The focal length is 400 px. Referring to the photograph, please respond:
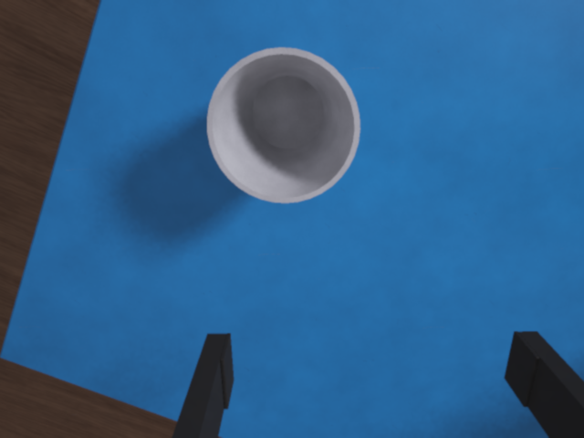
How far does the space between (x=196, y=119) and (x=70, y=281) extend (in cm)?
17.9

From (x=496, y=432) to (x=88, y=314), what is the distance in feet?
1.32

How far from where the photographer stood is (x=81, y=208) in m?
0.32

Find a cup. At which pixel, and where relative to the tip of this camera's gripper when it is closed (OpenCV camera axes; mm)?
[283, 125], offset (-36, -119, 136)

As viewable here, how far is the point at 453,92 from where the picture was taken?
281 millimetres

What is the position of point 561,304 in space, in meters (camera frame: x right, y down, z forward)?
(0.231, 0.073, 0.341)

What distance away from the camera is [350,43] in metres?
0.27

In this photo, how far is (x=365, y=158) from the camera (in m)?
0.30

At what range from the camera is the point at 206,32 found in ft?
0.89

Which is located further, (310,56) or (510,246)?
(510,246)

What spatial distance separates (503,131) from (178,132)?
0.778 ft

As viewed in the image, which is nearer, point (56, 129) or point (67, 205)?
point (67, 205)

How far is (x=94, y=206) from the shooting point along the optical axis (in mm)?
318

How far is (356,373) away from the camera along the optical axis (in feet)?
1.22

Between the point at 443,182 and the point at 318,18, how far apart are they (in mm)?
149

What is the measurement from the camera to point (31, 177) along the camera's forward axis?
3.937ft

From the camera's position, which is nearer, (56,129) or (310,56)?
(310,56)

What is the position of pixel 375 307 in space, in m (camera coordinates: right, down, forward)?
(0.072, 0.076, 0.346)
